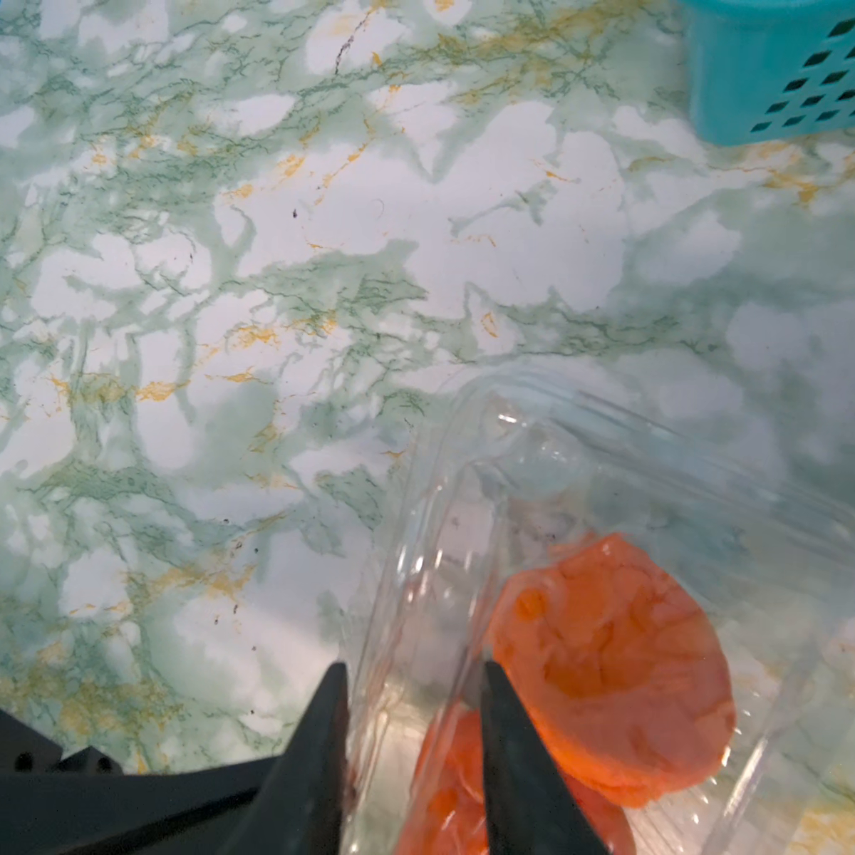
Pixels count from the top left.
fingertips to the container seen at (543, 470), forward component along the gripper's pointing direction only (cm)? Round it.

12 cm

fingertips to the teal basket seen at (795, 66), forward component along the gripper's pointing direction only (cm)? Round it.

12 cm

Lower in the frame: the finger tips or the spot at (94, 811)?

the spot at (94, 811)

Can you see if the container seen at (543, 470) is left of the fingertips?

no

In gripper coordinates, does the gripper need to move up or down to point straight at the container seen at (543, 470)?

down

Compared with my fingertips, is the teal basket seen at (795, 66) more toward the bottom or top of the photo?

top

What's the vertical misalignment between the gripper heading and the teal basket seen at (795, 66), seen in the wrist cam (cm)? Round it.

up 11 cm

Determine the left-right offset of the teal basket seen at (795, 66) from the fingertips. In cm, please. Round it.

right 12 cm

